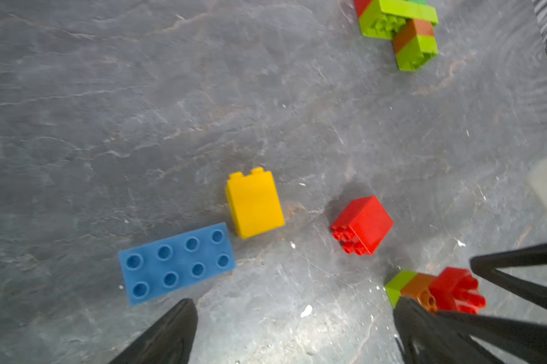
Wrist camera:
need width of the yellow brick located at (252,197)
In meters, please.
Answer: approx. 0.034 meters
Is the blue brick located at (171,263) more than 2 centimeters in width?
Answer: yes
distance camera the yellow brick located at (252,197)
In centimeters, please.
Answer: approx. 15.2 centimeters
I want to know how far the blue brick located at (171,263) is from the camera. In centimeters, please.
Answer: approx. 13.8 centimeters
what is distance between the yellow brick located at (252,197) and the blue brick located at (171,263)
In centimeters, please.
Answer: approx. 6.5 centimeters
